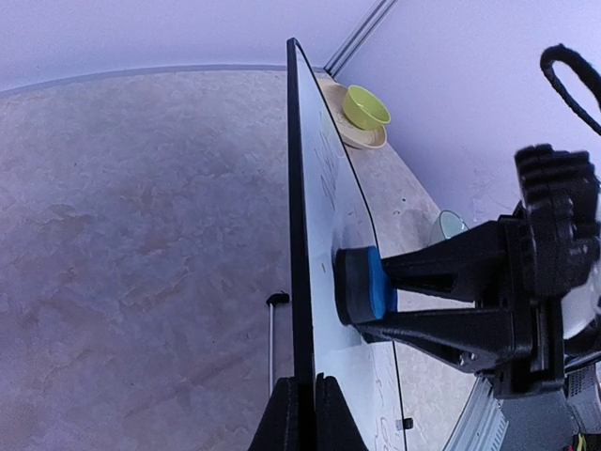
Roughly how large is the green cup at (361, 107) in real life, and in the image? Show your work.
True size ≈ 9.8 cm
Edges: (346, 92), (380, 126)
Size in the image = √((380 - 346)² + (126 - 92)²) = 48 px
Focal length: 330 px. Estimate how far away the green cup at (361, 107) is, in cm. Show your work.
Distance from the camera = focal length × true size / size in the image = 330 × 9.8 / 48 = 67.4 cm
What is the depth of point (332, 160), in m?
0.209
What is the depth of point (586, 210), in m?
0.064
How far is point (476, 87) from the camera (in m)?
0.624
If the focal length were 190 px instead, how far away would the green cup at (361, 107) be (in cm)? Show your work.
Distance from the camera = focal length × true size / size in the image = 190 × 9.8 / 48 = 38.8 cm
